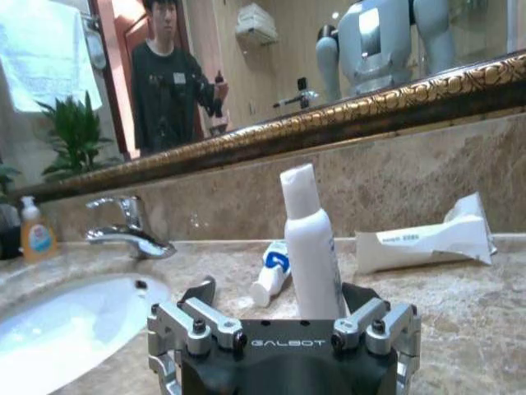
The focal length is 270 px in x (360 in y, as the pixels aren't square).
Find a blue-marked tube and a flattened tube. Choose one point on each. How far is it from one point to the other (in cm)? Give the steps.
Blue-marked tube: pixel (271, 272), depth ≈ 36.9 cm
Flattened tube: pixel (422, 239), depth ≈ 33.6 cm
Difference across the image ≈ 19.4 cm
Depth difference = 36.9 - 33.6 = 3.3 cm
Distance = √(difference across the image² + depth difference²) = √(19.4² + 3.3²) = 19.7 cm
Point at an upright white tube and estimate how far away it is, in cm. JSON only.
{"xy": [306, 243], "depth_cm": 19.6}
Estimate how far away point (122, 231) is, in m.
0.588
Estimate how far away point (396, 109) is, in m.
0.401
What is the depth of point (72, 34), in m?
1.504
